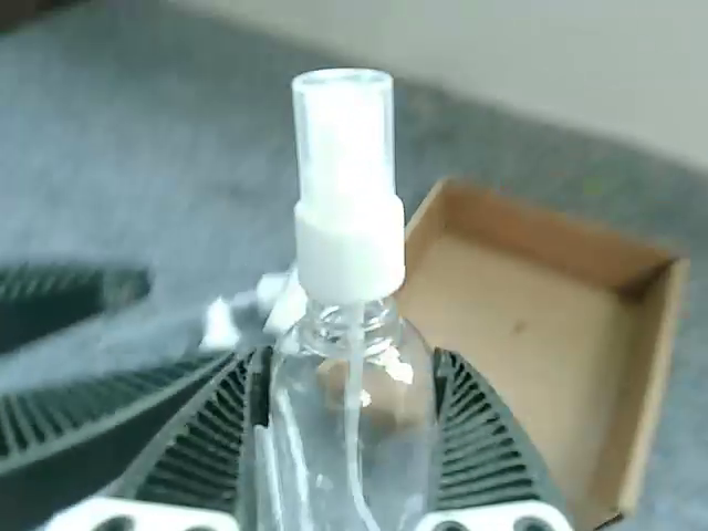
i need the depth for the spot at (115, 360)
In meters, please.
0.293 m
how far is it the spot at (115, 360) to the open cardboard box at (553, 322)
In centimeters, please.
26.1 cm
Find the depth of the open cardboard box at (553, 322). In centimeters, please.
30.3 cm
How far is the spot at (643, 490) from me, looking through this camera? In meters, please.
0.246 m
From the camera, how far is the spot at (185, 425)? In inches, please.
3.6 in
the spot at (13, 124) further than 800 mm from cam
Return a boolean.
false
